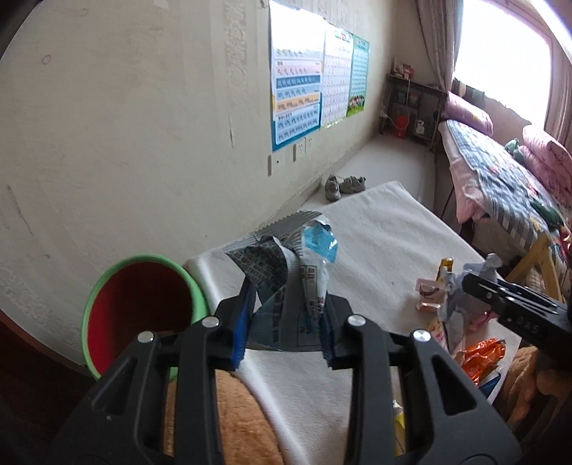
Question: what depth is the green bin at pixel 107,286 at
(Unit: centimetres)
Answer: Depth: 29.3 centimetres.

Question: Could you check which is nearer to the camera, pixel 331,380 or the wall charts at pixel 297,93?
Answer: pixel 331,380

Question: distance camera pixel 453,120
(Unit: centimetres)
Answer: It's about 151.3 centimetres away.

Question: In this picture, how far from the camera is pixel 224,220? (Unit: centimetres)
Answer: 73.8 centimetres from the camera.

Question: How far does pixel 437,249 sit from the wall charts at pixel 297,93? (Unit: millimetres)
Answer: It comes to 743 millimetres.

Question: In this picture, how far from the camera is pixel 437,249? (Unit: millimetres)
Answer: 377 millimetres or so.

